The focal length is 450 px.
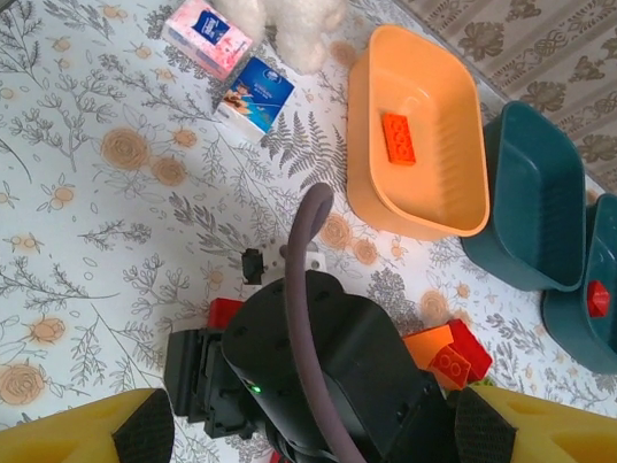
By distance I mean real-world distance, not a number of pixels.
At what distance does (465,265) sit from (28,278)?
45.8 centimetres

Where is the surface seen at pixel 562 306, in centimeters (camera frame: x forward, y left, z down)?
(55.4, -31.7, 9.3)

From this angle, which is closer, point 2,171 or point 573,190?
point 2,171

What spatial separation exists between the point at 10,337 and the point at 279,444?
20.7 centimetres

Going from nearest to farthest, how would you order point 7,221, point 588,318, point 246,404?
point 246,404 → point 7,221 → point 588,318

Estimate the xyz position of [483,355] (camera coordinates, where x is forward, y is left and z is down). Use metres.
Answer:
(0.489, -0.193, 0.137)

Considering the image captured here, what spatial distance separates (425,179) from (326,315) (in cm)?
41.6

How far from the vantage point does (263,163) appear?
17.90 inches

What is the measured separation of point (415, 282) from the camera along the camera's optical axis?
1.645 feet

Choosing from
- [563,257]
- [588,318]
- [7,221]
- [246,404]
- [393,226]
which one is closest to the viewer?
[246,404]

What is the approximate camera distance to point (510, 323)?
55.6 centimetres

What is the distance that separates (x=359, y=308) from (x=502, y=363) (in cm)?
43.5

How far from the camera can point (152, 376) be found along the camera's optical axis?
344 millimetres

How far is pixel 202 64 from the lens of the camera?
447mm

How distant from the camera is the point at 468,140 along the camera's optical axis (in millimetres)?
544

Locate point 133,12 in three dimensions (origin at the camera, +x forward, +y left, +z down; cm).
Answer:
(43.7, 17.0, -21.3)

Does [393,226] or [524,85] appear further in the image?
[524,85]

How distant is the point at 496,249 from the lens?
50.4 cm

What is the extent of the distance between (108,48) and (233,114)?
0.128m

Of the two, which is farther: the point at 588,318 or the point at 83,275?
the point at 588,318

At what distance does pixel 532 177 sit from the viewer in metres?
0.666

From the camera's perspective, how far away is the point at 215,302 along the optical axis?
1.204 feet

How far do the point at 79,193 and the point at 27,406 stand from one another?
0.163 meters
